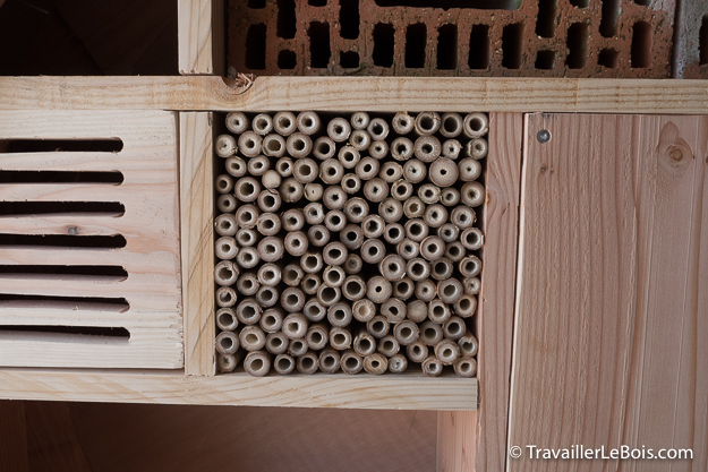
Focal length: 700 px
Before the grasp: does the wooden plank at (197, 240) fit within a 30 millimetres grip aperture? Return a boolean.
=> true
real length of the wooden plank at (197, 240) (mm)? Digits only.
=> 143
check: width of the bamboo tube bundle < 300 millimetres? Return a boolean.
=> true
How wide does the hand have to open to take the brick hole at (641, 45) (mm)? Digits only.
=> 11
From the image, estimate how long the brick hole at (641, 45) really is. Use mm. Digits only.
=> 27
